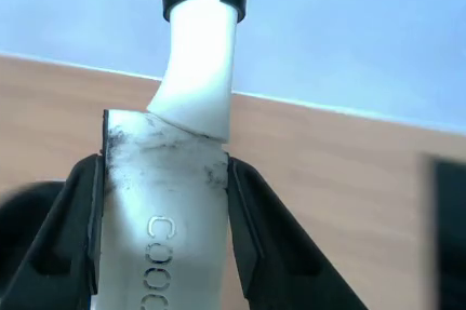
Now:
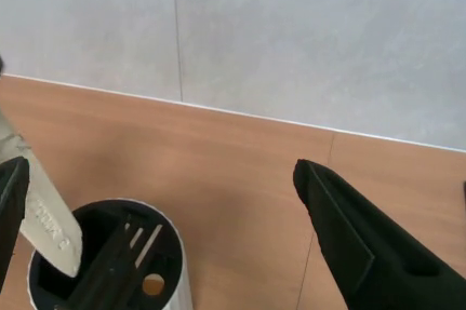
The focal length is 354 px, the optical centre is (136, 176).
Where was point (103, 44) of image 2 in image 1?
[60, 13]
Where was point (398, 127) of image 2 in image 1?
[364, 101]
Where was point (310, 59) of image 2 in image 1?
[275, 29]
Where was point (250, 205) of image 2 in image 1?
hidden
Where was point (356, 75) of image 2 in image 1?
[322, 46]
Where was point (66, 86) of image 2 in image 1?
[26, 59]
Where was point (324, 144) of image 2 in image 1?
[290, 119]
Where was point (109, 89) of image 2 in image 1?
[71, 61]
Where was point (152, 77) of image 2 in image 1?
[115, 48]
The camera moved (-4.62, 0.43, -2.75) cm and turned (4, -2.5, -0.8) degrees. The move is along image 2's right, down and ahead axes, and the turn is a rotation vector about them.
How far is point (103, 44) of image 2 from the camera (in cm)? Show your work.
In image 1: (60, 13)
Lens distortion: small
With the camera's turn undone = (60, 13) rotated by (-4, 2.5, 0.8) degrees = (80, 42)
Parallax in x = 80 - 103 = -23 px
Pixels from centre = 80 - 136 = -56 px
Depth = (focal length * move right - pixels from centre * move ahead) / parallax = (354 * (-4.62) - (-56) * (-2.75)) / (-23) = (-1635.48 - 154) / (-23) = -1789.48 / (-23) = 77.8 cm
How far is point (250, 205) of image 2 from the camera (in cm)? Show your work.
In image 1: hidden, so can't triangulate
Depth ≈ 58.7 cm
